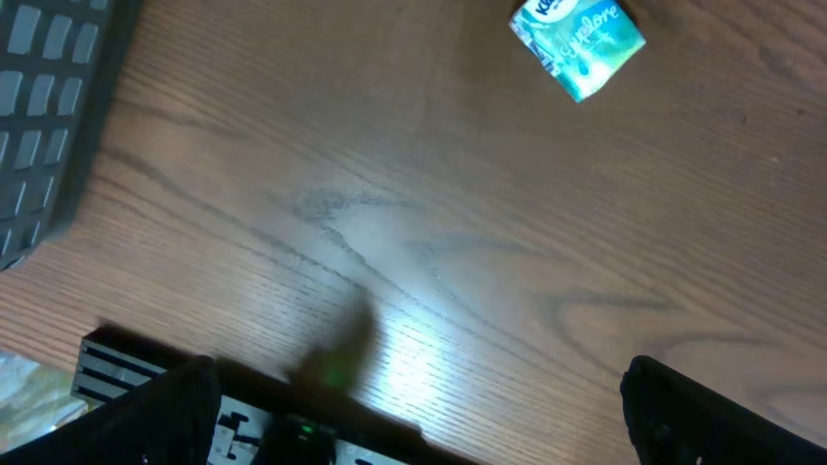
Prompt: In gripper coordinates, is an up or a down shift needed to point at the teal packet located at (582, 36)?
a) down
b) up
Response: b)

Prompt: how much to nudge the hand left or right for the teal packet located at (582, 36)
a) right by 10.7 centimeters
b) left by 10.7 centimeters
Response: a)

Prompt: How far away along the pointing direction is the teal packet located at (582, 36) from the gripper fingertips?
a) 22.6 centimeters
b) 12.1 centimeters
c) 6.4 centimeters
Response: a)

